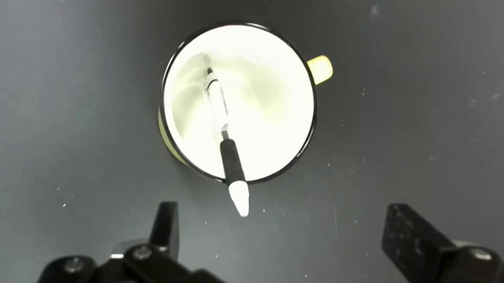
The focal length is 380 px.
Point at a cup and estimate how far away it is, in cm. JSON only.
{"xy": [268, 78], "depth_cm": 23.0}
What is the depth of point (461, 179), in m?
0.364
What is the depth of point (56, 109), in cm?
28.5
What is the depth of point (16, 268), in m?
0.282
